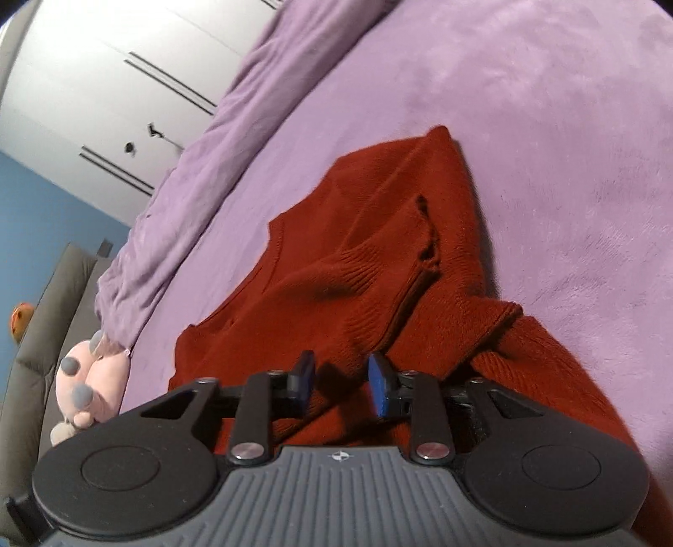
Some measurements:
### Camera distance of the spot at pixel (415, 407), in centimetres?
7.6 centimetres

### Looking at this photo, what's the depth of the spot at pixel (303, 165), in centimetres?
37.5 centimetres

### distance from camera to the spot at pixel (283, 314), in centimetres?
23.1 centimetres

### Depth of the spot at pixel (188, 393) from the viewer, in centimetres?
8.0 centimetres

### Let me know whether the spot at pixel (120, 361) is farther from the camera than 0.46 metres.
yes

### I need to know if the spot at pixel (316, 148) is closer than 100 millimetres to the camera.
no

